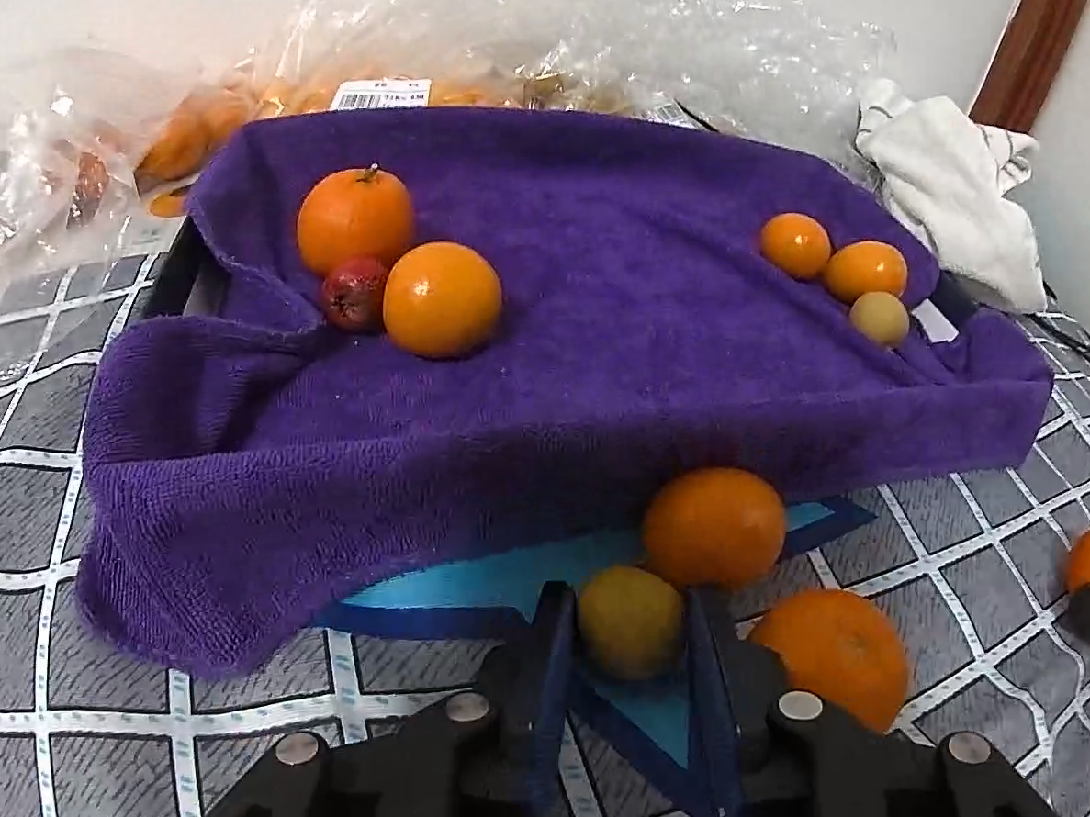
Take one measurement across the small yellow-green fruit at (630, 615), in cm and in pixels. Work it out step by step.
Actual size ≈ 2.5 cm
Edge pixels: (630, 565), (630, 679)
Apparent size = 679 - 565 = 114 px
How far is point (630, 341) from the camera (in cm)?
18.9
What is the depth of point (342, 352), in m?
0.15
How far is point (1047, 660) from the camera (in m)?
0.15
